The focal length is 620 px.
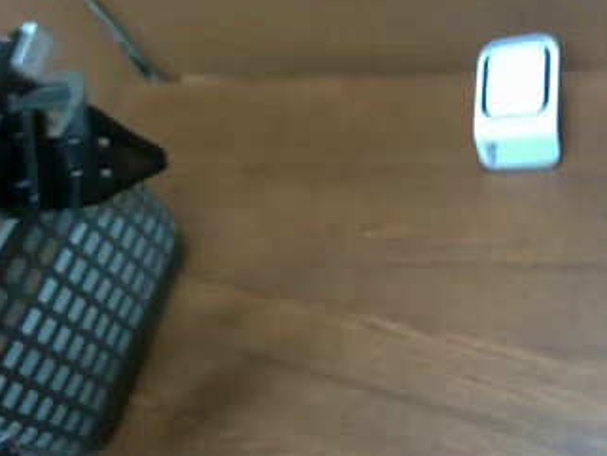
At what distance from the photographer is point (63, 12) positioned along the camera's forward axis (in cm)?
111.6

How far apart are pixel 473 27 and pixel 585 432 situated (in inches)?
19.95

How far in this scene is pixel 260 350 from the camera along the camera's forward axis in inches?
28.58

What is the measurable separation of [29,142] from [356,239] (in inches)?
17.17

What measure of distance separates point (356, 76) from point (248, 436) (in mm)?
550

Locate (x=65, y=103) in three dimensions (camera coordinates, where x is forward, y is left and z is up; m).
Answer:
(0.413, 0.158, 0.083)

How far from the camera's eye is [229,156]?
963 mm

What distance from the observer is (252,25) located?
38.05 inches

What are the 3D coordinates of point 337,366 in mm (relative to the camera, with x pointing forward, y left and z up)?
(669, -38, -152)

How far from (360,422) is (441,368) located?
0.328ft

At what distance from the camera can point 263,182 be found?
89.4cm

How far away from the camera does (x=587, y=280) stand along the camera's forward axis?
1.962 ft

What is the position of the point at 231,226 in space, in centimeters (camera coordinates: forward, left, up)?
(87.0, 10.0, 0.2)

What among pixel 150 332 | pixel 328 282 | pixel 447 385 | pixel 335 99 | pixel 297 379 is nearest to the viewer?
pixel 447 385

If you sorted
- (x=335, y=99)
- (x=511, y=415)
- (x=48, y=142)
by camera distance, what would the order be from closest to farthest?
(x=48, y=142)
(x=511, y=415)
(x=335, y=99)

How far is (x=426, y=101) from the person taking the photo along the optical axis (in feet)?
2.761

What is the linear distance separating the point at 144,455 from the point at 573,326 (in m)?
0.497

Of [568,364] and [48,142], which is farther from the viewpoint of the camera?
[568,364]

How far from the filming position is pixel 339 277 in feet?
2.418

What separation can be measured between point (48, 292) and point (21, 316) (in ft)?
0.125

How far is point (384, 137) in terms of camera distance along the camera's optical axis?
0.838 metres

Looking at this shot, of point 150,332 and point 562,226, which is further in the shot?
point 150,332

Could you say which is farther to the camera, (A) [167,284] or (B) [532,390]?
(A) [167,284]
